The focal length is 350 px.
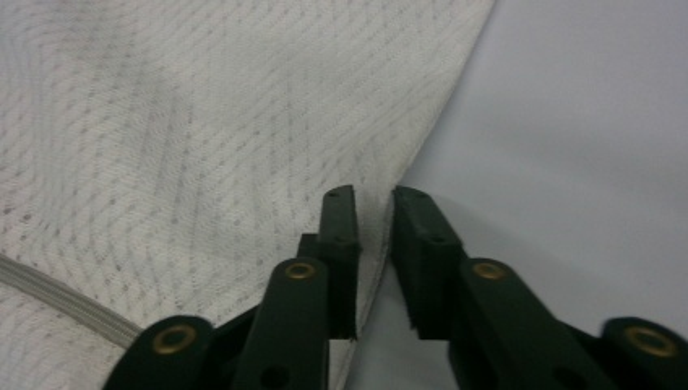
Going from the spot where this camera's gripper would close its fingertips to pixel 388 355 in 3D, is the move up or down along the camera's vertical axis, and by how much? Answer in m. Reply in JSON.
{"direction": "down", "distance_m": 0.055}

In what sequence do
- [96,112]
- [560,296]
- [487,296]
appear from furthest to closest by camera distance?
[96,112] > [560,296] > [487,296]

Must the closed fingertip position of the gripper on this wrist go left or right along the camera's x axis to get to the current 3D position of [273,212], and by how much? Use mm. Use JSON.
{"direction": "left", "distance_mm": 36}

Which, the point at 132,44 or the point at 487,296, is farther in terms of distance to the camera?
the point at 132,44

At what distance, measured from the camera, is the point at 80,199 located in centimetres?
15.8

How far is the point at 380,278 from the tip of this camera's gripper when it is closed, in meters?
0.03

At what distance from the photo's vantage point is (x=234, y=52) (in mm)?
162

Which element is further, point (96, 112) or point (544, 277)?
point (96, 112)

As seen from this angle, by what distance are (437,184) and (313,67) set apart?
0.07 m

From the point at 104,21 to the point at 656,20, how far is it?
0.785 feet

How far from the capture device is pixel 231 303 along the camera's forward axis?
13.1 centimetres

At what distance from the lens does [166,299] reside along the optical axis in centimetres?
13.8

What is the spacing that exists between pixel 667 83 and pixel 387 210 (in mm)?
117

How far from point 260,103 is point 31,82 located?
11.4 centimetres

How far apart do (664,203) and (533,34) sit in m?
0.08

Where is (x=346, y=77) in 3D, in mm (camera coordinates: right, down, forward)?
(1, -51, 154)

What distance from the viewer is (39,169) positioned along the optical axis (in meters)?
0.16

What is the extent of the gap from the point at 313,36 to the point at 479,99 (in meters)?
0.08

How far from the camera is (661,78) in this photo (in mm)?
133

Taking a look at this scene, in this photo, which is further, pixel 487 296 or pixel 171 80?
pixel 171 80

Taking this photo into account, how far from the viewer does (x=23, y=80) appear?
16.9 centimetres

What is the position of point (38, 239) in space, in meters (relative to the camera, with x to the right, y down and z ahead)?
(-0.139, 0.021, 0.159)

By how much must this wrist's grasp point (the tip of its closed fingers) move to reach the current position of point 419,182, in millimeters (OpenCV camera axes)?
(19, -11, 19)

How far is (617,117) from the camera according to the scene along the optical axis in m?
0.13

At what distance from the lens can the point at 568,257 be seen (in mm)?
125

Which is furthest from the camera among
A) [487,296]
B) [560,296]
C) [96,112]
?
[96,112]

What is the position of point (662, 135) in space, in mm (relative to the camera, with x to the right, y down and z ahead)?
(118, -22, 129)
